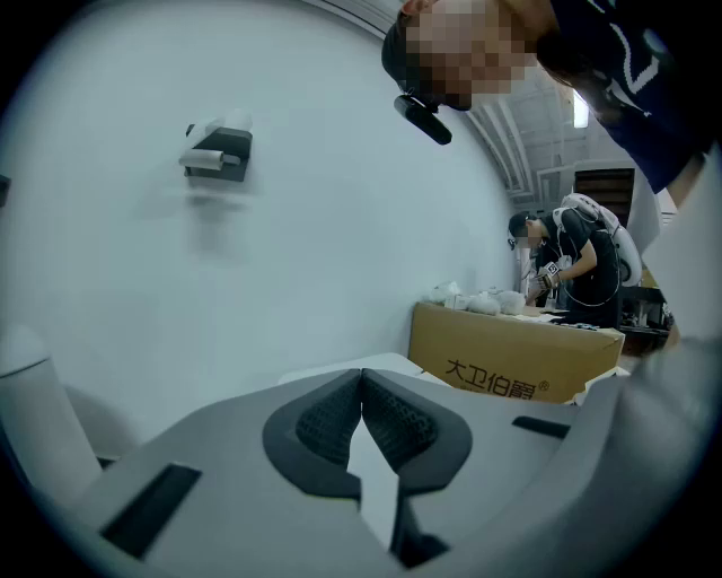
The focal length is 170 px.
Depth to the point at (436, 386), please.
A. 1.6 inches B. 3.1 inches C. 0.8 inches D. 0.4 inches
B. 3.1 inches
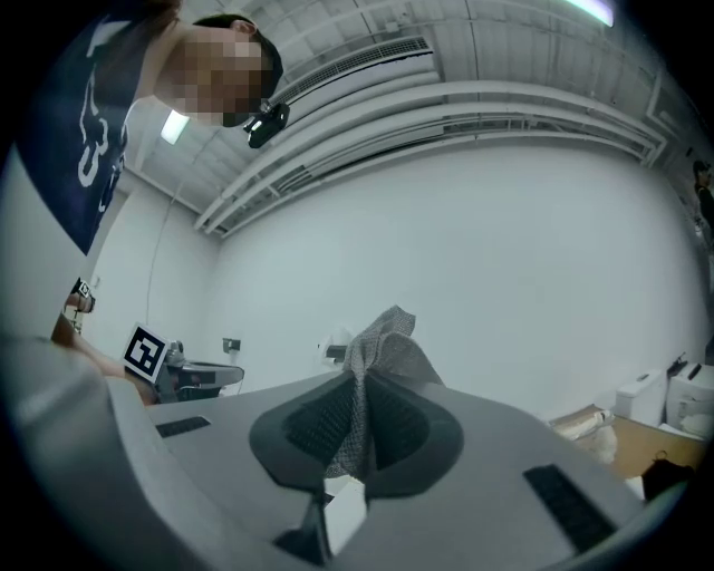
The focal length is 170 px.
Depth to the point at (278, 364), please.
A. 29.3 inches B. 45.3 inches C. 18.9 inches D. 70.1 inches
B. 45.3 inches
